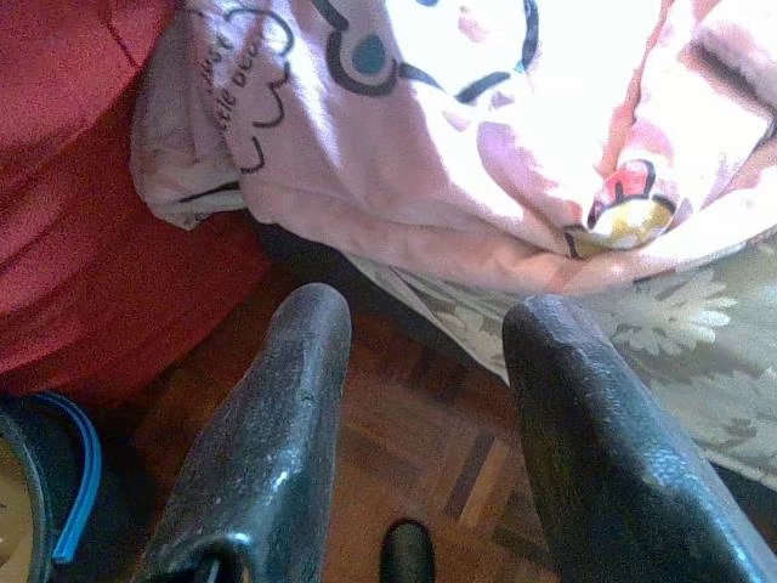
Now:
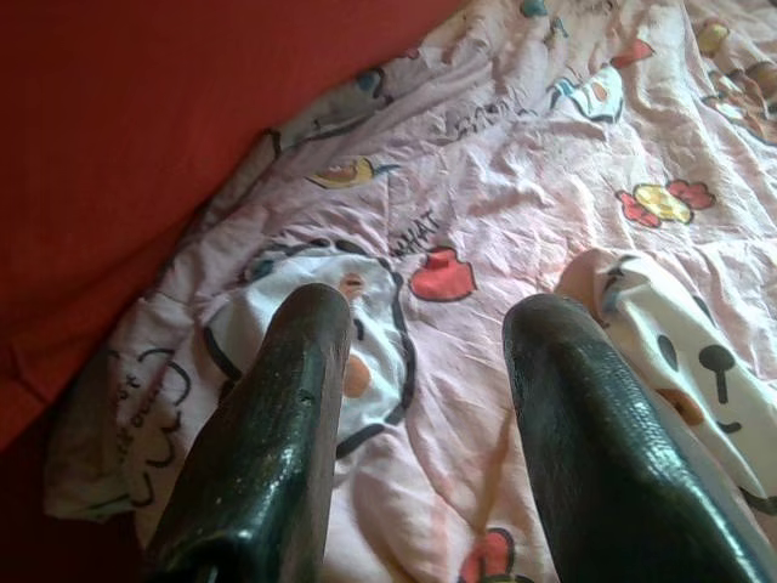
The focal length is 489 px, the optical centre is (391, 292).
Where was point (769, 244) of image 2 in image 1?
out of view
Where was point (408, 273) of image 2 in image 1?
out of view
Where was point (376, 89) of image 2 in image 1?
out of view
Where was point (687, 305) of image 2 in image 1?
out of view
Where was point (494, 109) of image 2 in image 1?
out of view
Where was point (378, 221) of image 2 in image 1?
out of view
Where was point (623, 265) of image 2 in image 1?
out of view
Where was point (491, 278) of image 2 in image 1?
out of view
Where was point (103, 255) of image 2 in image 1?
out of view
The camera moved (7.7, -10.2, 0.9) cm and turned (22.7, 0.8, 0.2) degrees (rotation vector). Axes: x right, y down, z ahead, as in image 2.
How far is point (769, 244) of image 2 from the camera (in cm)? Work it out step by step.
Same point in image 1: out of view, so can't triangulate
Depth by eye ≈ 46.9 cm
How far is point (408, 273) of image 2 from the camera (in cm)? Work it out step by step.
Same point in image 1: out of view, so can't triangulate
Depth by eye ≈ 42.9 cm
